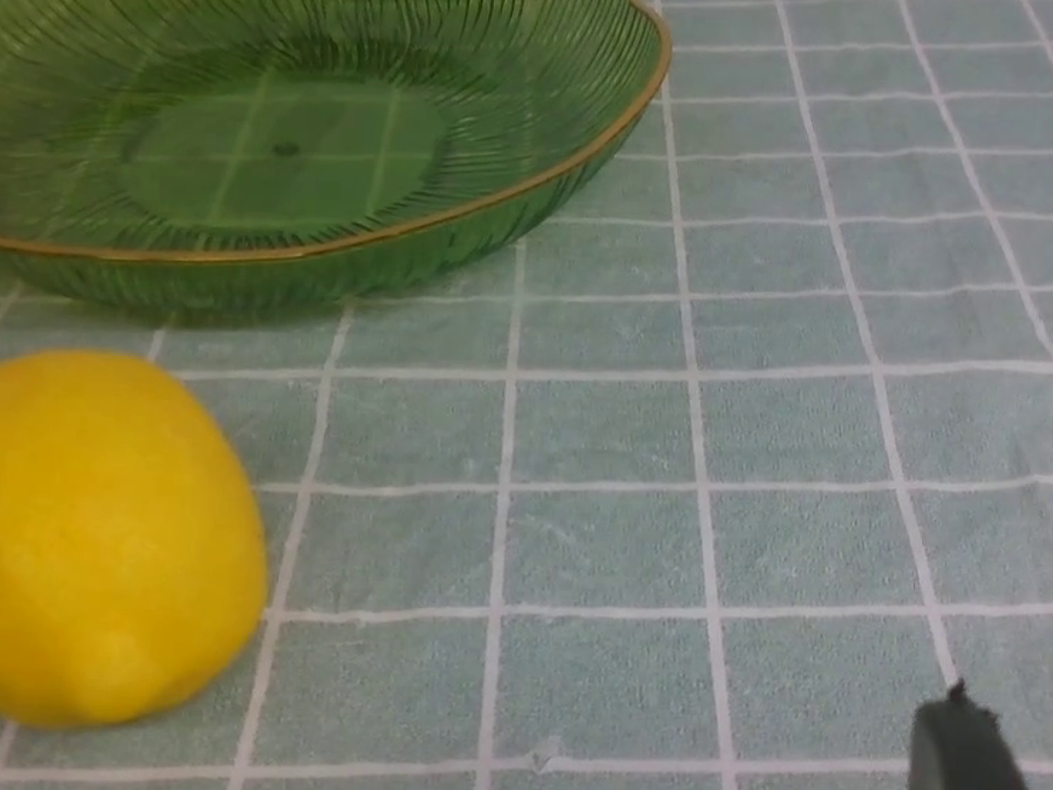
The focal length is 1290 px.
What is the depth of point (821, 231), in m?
0.399
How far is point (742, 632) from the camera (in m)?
0.281
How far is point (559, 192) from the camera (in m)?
0.372
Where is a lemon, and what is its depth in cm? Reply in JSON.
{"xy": [78, 513], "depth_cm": 23.6}
